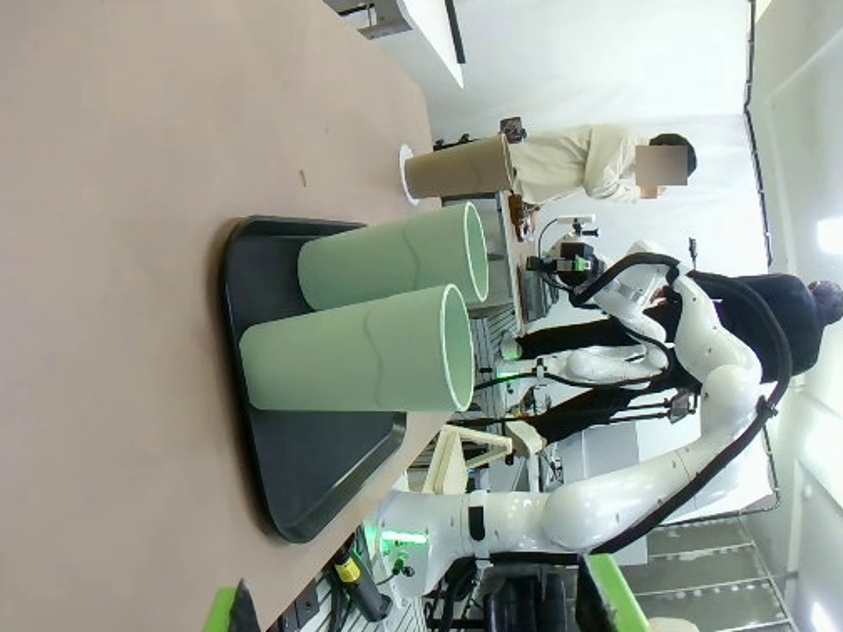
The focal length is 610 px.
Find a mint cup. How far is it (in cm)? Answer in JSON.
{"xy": [390, 355], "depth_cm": 36.9}
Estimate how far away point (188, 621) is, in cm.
32.9
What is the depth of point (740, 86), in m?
3.37
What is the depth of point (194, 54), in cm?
38.8
